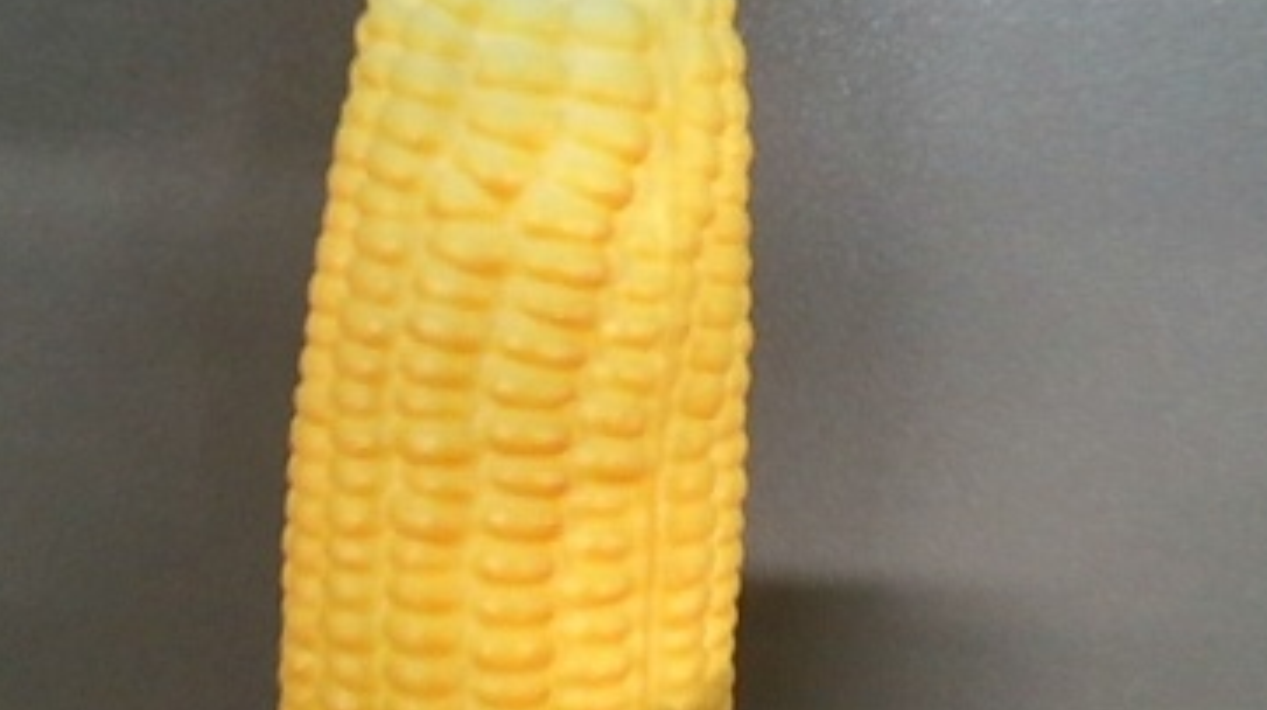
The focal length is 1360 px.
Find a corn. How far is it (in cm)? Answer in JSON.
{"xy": [512, 512], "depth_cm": 11.6}
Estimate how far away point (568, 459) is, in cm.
11.6
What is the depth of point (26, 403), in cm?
15.8
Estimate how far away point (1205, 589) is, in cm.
16.5
